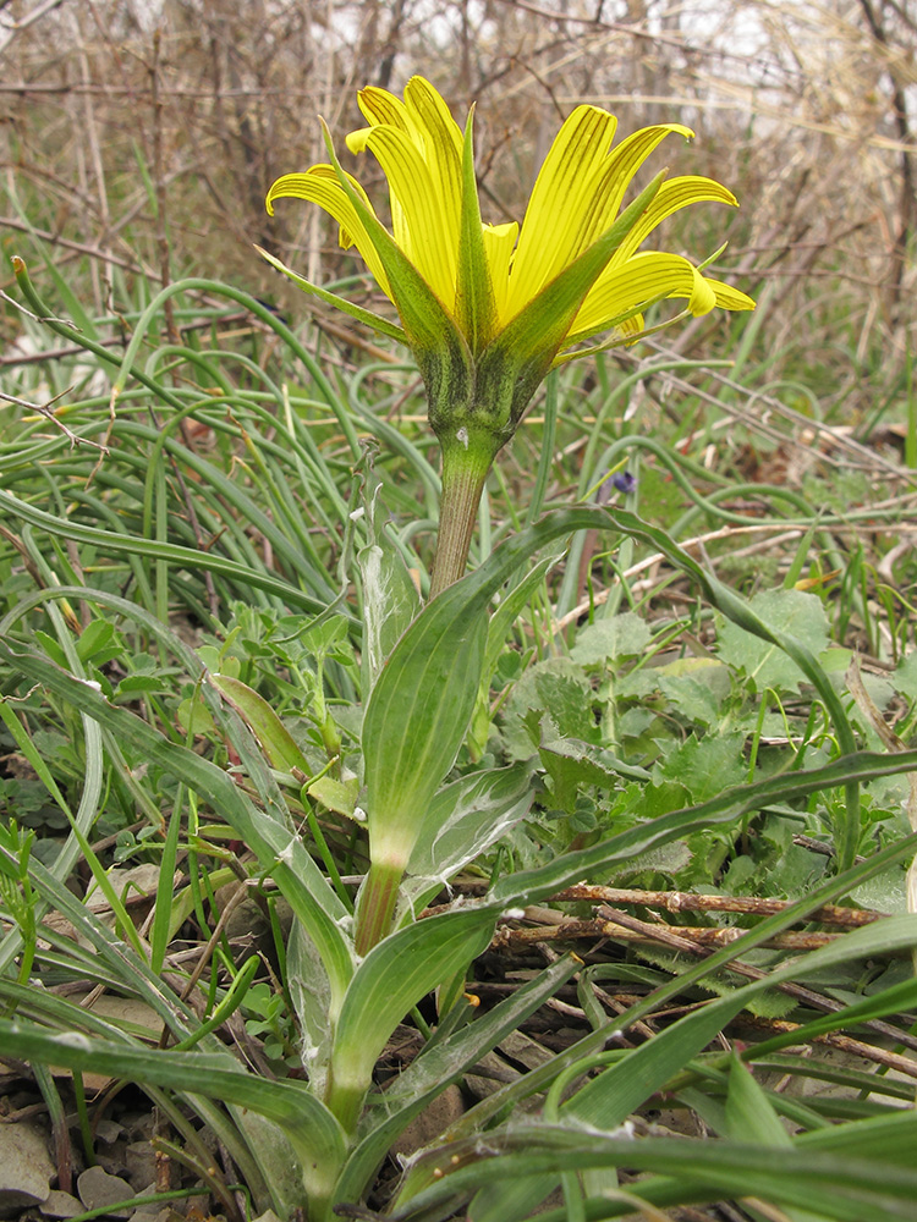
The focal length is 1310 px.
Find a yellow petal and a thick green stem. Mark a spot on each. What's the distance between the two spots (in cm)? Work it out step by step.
Yellow petal: pixel (560, 204), depth: about 13.4 cm
Thick green stem: pixel (460, 504), depth: about 13.8 cm
Gap in the image plane: about 3.2 cm
Depth gap = 13.8 - 13.4 = 0.4 cm
Total distance = sqrt(gap in the image plane^2 + depth gap^2) = sqrt(3.2^2 + 0.4^2) = 3.2 cm
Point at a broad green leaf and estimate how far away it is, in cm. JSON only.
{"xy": [421, 716], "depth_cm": 13.0}
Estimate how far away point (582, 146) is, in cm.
13.4
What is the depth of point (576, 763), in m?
0.157
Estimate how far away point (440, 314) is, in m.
0.134
